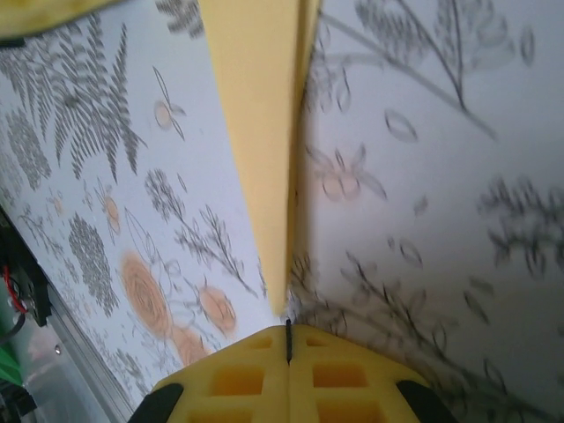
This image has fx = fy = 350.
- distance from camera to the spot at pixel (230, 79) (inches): 3.2
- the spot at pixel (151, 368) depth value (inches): 7.1
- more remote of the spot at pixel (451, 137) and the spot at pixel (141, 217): spot at pixel (141, 217)
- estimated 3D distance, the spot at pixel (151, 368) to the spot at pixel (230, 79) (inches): 6.4
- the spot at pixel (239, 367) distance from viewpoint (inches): 2.8
